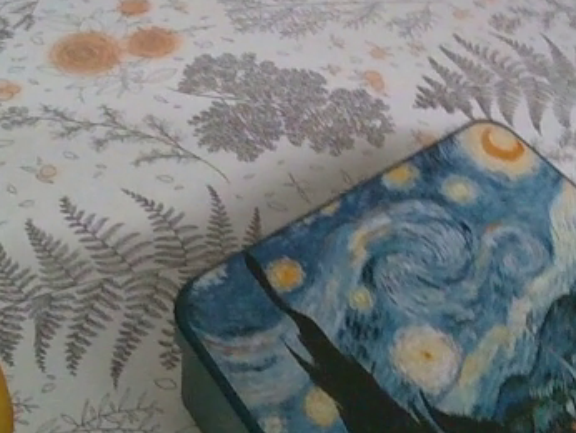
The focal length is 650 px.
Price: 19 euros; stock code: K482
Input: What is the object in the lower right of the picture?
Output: a tin with a swirling night sky painting
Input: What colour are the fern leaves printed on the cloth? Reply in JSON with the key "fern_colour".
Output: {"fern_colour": "grey"}
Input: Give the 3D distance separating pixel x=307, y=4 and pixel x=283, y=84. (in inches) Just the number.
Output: 3.5
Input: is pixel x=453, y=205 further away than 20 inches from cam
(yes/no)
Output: no
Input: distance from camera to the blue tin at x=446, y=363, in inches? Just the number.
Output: 8.7
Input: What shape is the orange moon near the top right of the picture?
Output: The moon is a crescent.
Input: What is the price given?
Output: 19 euros
